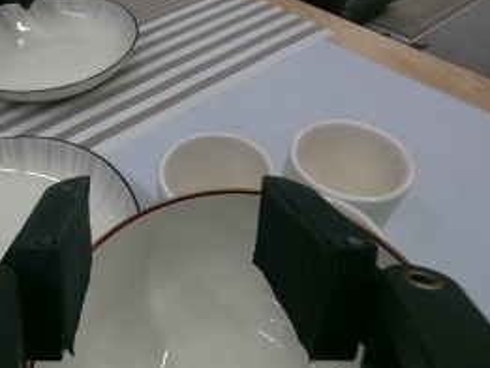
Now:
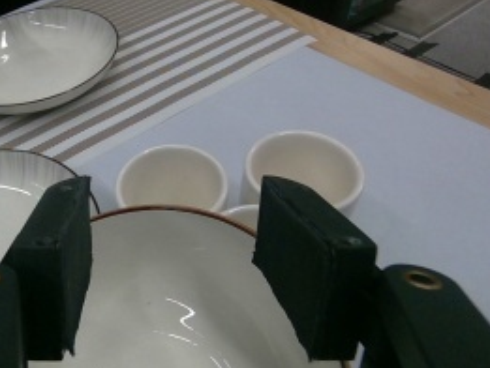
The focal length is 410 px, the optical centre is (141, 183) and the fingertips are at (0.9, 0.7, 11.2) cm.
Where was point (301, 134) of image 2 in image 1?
[347, 123]
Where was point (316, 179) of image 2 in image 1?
[360, 170]
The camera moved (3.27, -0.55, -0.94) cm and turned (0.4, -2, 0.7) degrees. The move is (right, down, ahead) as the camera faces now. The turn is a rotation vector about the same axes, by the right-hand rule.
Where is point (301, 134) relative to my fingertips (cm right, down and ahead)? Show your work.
Same point in image 1: (347, 123)
Lens distortion: small
Without the rotation = (347, 123) rotated by (-0.4, 2, -0.7) degrees = (364, 122)
Disparity in x = 364 - 301 = 63 px
Pixels from centre = 364 - 141 = 223 px
Depth = (focal length × move right - pixels from centre × move ahead) / disparity = (410 × 3.27 - 223 × (-0.94)) / 63 = (1340.7 - (-209.62)) / 63 = 1550.32 / 63 = 24.6 cm
Right of the camera = (x - centre x) × depth / focal length = (301 - 141) × 24.6 / 410 = 9.6 cm
Down from the camera = (y - centre y) × depth / focal length = (134 - 183) × 24.6 / 410 = -2.9 cm
From the fingertips = (right, down, depth) - fingertips = (9.6, -2.9, 24.6) - (0.9, 0.7, 11.2) = (8.7, -3.6, 13.4) cm
Between the fingers? no
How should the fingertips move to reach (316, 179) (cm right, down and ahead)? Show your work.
Same point in image 1: (360, 170)
Lens distortion: small
Without the rotation = (360, 170) rotated by (-0.4, 2, -0.7) degrees = (379, 170)
Disparity in x = 379 - 316 = 63 px
Pixels from centre = 379 - 141 = 238 px
Depth = (focal length × move right - pixels from centre × move ahead) / disparity = (410 × 3.27 - 238 × (-0.94)) / 63 = (1340.7 - (-223.72)) / 63 = 1564.42 / 63 = 24.8 cm
Right of the camera = (x - centre x) × depth / focal length = (316 - 141) × 24.8 / 410 = 10.6 cm
Down from the camera = (y - centre y) × depth / focal length = (179 - 183) × 24.8 / 410 = -0.2 cm
From the fingertips = (right, down, depth) - fingertips = (10.6, -0.2, 24.8) - (0.9, 0.7, 11.2) = (9.7, -0.9, 13.6) cm
Between the fingers? no
